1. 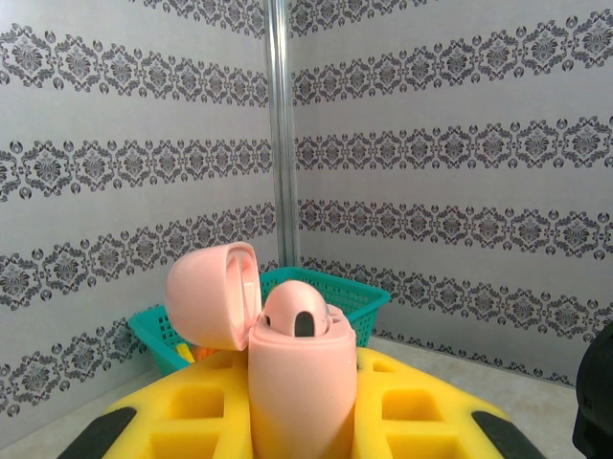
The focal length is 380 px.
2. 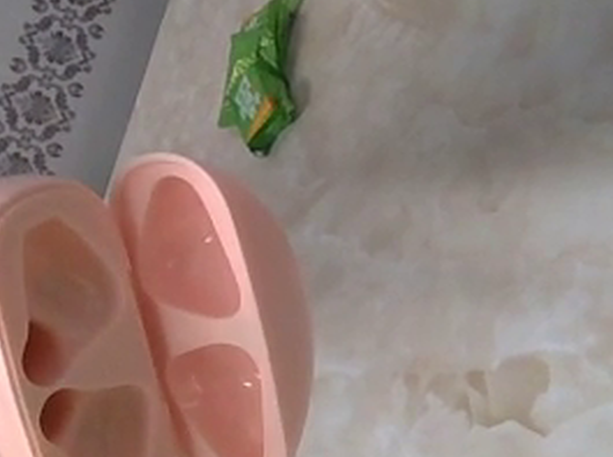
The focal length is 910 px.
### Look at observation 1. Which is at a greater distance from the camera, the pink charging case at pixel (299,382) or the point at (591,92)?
point at (591,92)

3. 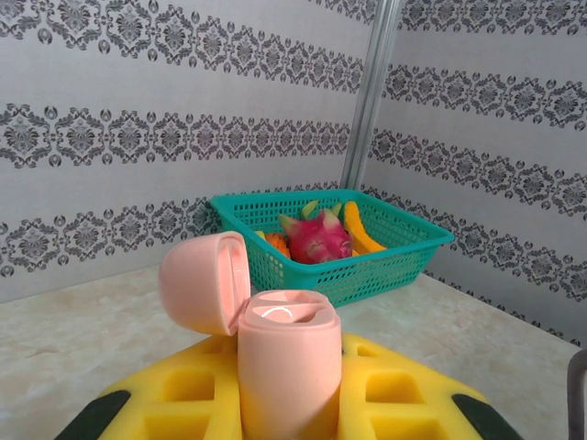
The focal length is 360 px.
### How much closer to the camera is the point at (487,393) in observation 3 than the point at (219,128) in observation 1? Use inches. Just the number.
11.0

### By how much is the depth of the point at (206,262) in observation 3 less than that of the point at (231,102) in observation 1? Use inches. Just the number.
25.4

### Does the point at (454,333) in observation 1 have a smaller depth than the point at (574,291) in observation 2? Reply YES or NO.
NO

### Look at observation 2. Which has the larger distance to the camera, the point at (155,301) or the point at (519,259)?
point at (519,259)

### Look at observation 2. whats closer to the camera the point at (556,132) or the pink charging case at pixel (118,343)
pink charging case at pixel (118,343)

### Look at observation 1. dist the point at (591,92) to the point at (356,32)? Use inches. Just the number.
15.2

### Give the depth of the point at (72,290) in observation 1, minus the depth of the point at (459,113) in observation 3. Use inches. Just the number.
-6.5

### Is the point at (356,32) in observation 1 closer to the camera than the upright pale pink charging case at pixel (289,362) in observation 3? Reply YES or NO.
NO

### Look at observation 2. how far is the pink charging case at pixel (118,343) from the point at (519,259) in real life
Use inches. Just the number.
9.7

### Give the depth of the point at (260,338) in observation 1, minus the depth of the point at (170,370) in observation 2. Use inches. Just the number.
-2.4

